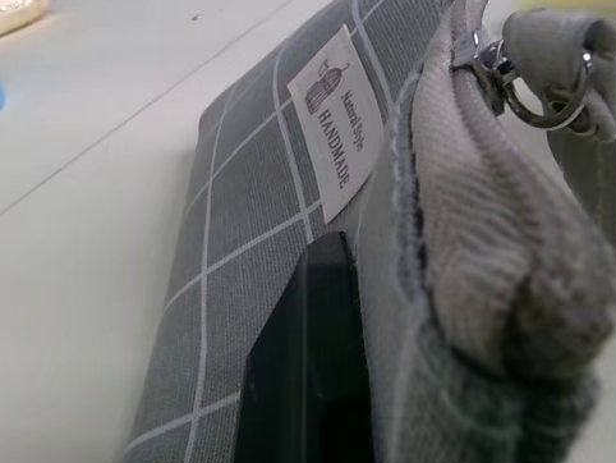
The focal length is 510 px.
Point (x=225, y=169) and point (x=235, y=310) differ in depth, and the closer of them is point (x=235, y=310).
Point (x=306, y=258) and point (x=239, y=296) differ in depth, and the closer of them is point (x=306, y=258).
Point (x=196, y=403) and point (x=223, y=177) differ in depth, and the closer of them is point (x=196, y=403).
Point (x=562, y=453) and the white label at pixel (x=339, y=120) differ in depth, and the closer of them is point (x=562, y=453).
